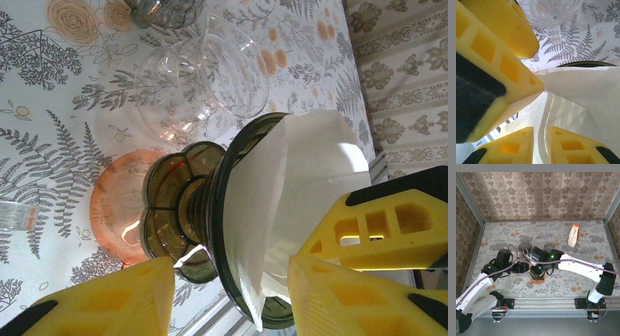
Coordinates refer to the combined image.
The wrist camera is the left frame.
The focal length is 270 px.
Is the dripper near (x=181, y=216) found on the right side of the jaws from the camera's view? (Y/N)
N

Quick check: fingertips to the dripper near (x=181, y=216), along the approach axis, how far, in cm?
approximately 7.7 centimeters

